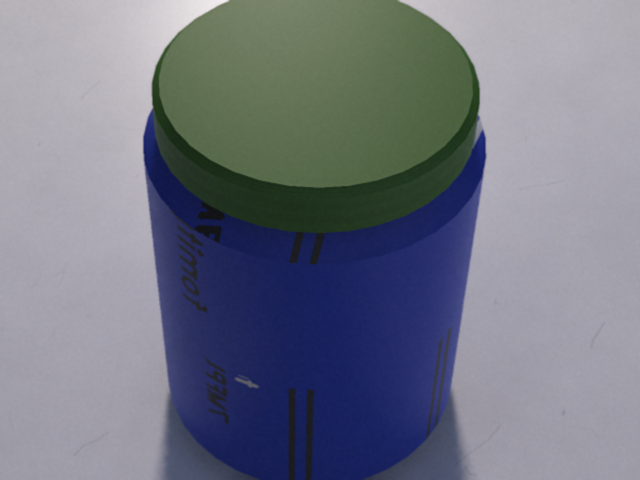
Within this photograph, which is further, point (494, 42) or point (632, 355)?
point (494, 42)

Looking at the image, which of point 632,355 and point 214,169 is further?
point 632,355

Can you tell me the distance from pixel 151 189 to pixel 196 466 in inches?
3.99

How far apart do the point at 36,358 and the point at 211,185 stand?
138 mm

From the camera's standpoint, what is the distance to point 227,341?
1.103 ft

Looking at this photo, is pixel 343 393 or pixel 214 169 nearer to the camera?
pixel 214 169

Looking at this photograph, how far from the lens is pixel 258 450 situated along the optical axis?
14.43 inches

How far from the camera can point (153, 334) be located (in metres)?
0.421

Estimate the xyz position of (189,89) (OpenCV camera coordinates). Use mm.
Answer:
(-32, -37, 317)

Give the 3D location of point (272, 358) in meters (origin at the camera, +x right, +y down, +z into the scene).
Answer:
(-0.012, 0.031, 0.334)

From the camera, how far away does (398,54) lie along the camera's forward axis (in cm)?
32.8

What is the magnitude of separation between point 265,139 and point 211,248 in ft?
0.098

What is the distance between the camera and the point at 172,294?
0.345 meters

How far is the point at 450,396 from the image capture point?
1.334 feet

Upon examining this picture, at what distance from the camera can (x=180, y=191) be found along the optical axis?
12.45 inches

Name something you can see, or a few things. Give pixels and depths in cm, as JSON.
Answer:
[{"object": "jar", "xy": [312, 229], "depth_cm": 30.2}]

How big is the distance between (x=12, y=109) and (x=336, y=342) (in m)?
0.220

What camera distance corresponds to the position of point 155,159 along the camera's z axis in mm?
325
